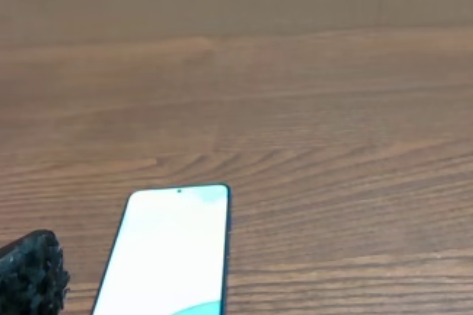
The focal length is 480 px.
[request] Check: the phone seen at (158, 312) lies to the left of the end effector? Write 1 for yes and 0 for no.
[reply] 1
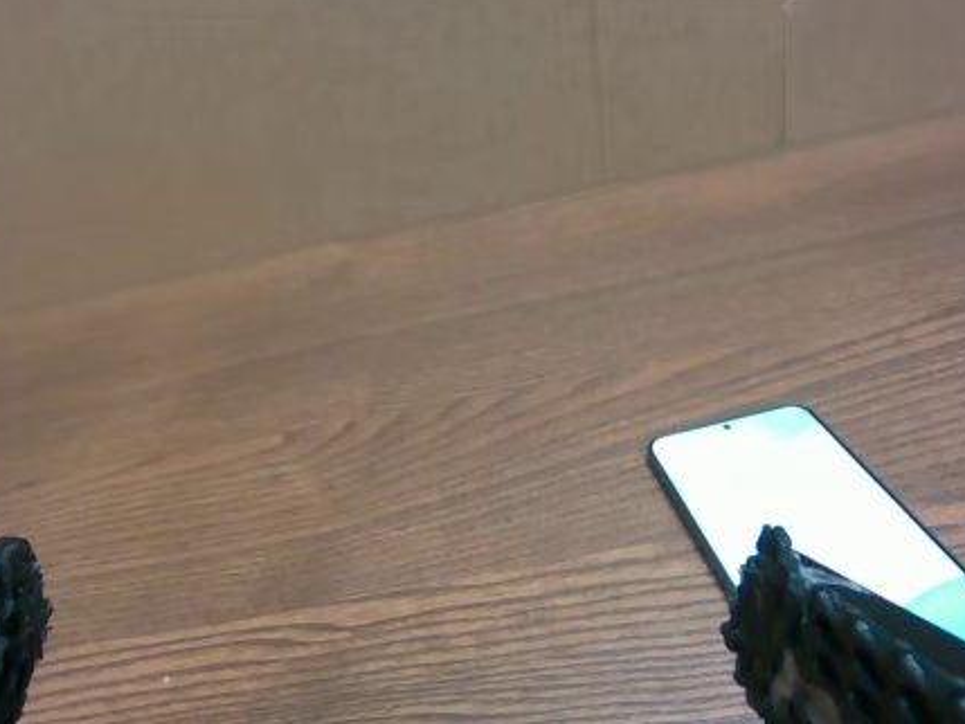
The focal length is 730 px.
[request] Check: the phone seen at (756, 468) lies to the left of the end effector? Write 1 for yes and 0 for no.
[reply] 0
